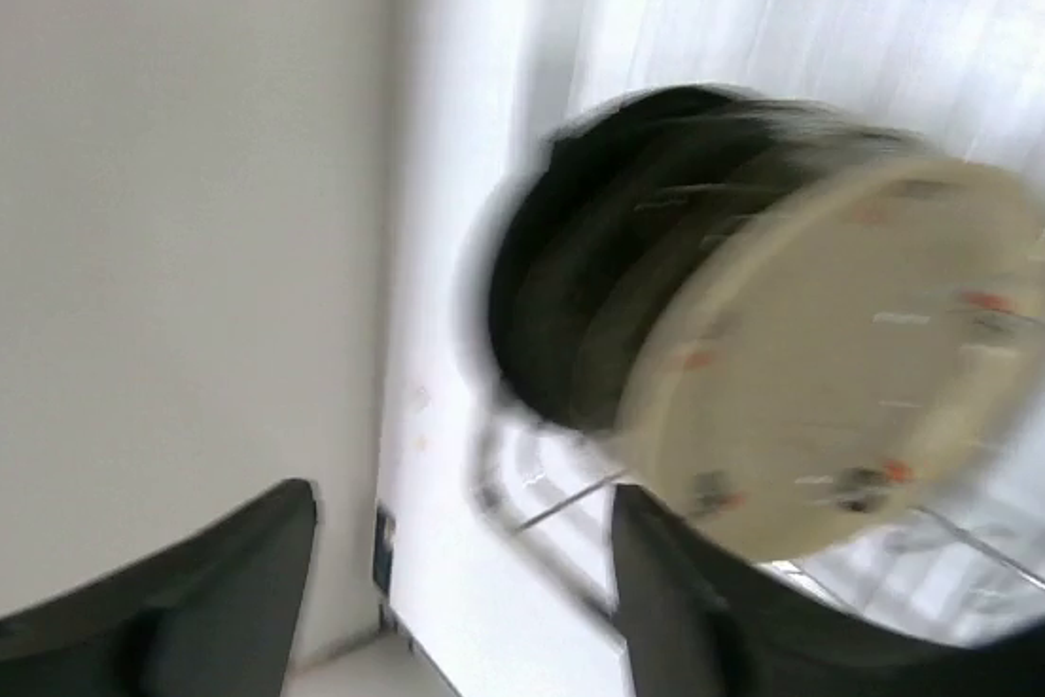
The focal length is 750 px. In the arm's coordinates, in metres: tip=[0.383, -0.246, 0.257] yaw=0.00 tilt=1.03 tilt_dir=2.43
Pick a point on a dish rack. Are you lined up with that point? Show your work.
Dish rack: pixel (974, 567)
Where the gripper would land if it went straight down: (962, 348)
Error right in the picture ≈ 0.019 m
Error up in the picture ≈ -0.091 m
Picture right, in the arm's axes = (cos(yaw), sin(yaw)) = (cos(0.00), sin(0.00)) = (1.000, 0.000)
Picture up, in the arm's axes = (-sin(yaw), cos(yaw)) = (0.000, 1.000)
Move = error right × picture right + error up × picture up = 0.019 × (1.000, 0.000) + (-0.091) × (0.000, 1.000) = (0.019, -0.091) m
Target = tip + move = (0.383, -0.246) + (0.019, -0.091) = (0.402, -0.337) m
Length of the move = √(0.019² + (-0.091)²) = 0.093 m
Lined up (within 0.02 m)? 0.093 ≥ 0.02, so no
